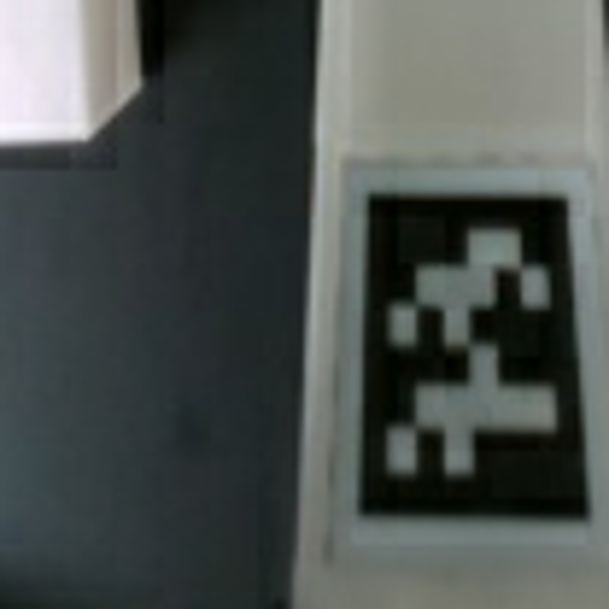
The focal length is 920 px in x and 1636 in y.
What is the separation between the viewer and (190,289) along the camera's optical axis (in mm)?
210

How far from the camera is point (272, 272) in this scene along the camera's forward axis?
0.678 ft

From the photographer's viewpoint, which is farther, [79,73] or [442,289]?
[79,73]

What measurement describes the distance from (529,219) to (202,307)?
0.448 feet

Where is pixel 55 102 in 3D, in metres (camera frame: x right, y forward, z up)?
(-0.046, 0.177, 0.021)

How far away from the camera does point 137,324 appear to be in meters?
0.213

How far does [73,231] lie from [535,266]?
15.0cm

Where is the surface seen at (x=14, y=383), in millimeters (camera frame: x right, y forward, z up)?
(-65, 220, -10)

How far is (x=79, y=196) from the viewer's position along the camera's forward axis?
8.28 inches

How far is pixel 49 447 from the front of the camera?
221 millimetres

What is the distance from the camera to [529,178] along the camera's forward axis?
3.24 inches

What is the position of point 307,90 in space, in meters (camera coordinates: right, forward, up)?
(0.001, 0.199, 0.026)

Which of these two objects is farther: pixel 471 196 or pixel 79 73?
pixel 79 73

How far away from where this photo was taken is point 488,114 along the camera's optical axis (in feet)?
0.278

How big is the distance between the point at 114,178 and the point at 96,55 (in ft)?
0.096

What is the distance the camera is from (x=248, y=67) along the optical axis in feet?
0.656

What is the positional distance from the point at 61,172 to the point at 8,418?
0.117ft

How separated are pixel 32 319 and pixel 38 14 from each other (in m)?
0.053

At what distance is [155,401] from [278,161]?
4.3 centimetres

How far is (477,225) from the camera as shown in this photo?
0.267ft
